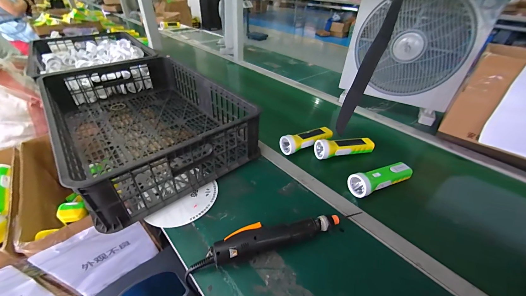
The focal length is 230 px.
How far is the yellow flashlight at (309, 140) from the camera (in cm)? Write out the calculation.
Edge pixels: (279, 148), (328, 127)
Physical span parallel to the image plane ≈ 15.6 cm
Span in pixels = √((328 - 279)² + (148 - 127)²) = 53 px
Depth = focal length · physical span / span in pixels = 230 · 15.6 / 53 = 67.7 cm
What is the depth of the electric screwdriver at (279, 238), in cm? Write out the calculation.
Edge pixels: (208, 253), (337, 215)
Physical span parallel to the image plane ≈ 24.8 cm
Span in pixels = √((337 - 208)² + (253 - 215)²) = 134 px
Depth = focal length · physical span / span in pixels = 230 · 24.8 / 134 = 42.6 cm
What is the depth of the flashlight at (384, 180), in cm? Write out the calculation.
Edge pixels: (347, 187), (413, 171)
Physical span parallel to the image plane ≈ 16.4 cm
Span in pixels = √((413 - 347)² + (187 - 171)²) = 68 px
Depth = focal length · physical span / span in pixels = 230 · 16.4 / 68 = 55.5 cm
